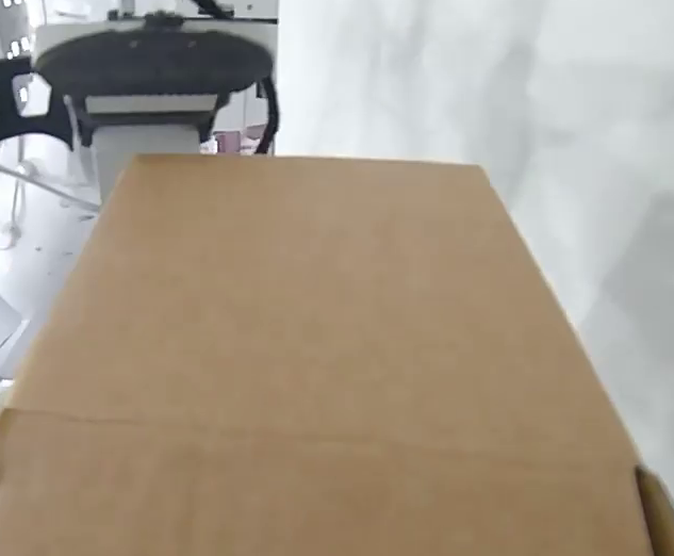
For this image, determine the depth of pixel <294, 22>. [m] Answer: 0.479 meters
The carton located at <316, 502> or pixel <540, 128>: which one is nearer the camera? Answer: the carton located at <316, 502>
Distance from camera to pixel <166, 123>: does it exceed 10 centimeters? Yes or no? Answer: yes
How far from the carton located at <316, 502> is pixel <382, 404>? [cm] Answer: 1.6 centimeters
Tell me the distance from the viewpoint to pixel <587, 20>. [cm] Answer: 16.2 centimeters
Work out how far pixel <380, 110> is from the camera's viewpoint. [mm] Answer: 309 millimeters
